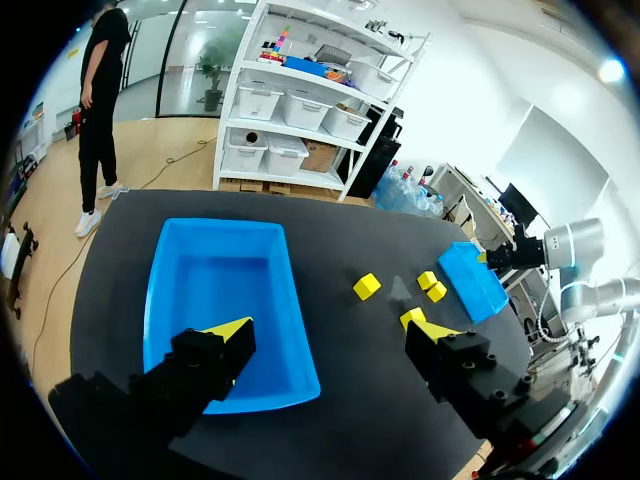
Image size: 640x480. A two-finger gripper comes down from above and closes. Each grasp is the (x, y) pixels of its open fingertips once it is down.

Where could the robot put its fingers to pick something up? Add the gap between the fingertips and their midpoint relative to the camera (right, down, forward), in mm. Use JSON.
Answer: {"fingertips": [[357, 279], [373, 298]], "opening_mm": 44, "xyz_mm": [63, 78, 362]}

